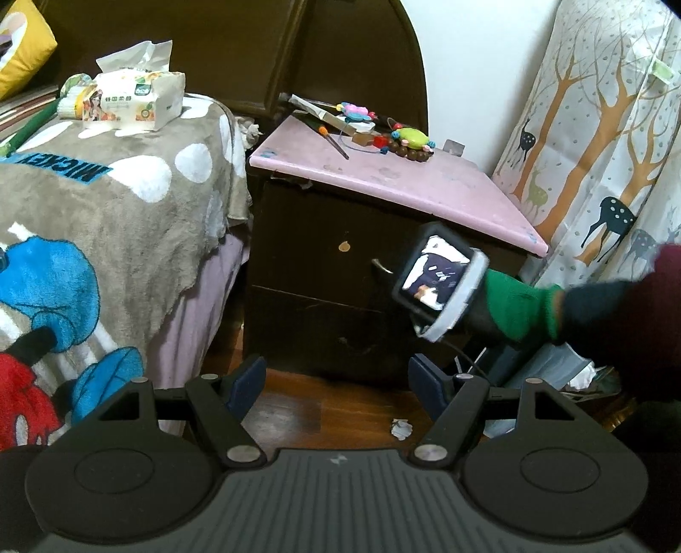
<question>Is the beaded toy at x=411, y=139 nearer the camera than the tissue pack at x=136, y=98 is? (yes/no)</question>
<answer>no</answer>
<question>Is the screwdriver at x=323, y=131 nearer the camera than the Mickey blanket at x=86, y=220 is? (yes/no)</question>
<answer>no</answer>
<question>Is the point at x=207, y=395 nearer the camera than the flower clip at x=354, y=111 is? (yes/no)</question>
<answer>yes</answer>
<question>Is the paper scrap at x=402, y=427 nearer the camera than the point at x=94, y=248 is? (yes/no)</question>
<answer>no</answer>
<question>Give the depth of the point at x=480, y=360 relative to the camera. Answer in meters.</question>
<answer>approximately 0.632 meters</answer>
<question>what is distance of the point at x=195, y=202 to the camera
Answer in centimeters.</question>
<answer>approximately 35.8 centimeters</answer>
